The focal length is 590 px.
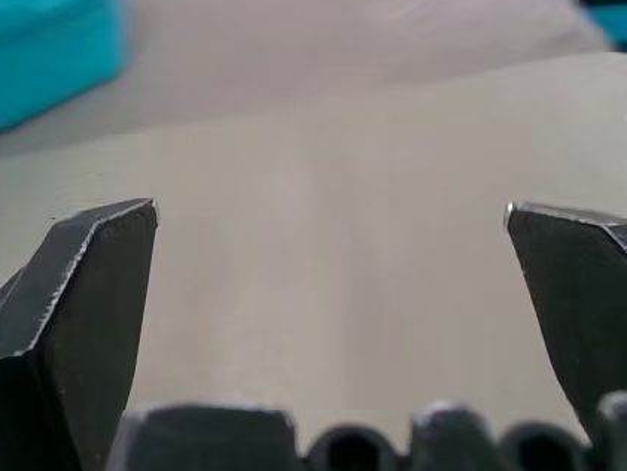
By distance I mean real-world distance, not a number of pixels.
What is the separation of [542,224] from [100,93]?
248mm

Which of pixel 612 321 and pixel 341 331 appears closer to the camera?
pixel 612 321

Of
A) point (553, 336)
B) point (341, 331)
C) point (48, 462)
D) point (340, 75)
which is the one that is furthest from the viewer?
point (340, 75)

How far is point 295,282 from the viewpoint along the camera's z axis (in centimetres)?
21.1

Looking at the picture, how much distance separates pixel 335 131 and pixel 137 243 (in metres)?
0.178

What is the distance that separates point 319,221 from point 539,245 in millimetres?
137

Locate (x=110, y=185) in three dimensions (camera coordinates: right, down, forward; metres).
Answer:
(-0.087, -0.021, 0.248)

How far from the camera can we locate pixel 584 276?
0.081 meters

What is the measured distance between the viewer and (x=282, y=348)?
7.71 inches

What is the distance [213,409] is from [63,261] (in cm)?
2.8

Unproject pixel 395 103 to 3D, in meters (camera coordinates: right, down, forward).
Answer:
(0.037, -0.061, 0.268)

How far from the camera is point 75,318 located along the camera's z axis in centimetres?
6.5

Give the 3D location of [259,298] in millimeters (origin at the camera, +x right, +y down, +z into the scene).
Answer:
(-19, 22, 207)

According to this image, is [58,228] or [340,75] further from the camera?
[340,75]

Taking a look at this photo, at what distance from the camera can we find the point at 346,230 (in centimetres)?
22.5

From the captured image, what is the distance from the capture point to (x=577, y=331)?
0.277 feet

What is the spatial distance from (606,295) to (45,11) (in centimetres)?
27.7

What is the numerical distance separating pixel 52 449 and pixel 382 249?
165 millimetres

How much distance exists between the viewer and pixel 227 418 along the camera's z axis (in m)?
0.054

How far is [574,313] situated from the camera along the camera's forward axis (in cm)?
8.5

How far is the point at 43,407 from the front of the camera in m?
0.060

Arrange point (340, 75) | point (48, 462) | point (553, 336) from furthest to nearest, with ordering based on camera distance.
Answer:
point (340, 75)
point (553, 336)
point (48, 462)

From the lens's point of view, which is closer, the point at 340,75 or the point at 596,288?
the point at 596,288
